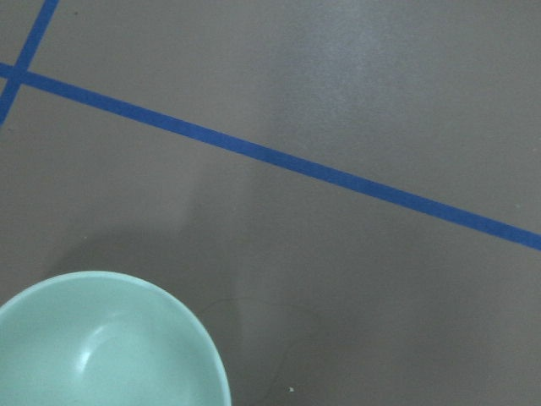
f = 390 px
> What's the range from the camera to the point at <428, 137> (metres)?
0.250 metres
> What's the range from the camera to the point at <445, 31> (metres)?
0.259 metres
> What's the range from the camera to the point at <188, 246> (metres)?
0.241 metres
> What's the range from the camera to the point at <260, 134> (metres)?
0.250 metres
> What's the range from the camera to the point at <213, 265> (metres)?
0.240 metres
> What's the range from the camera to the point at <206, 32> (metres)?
0.259 metres
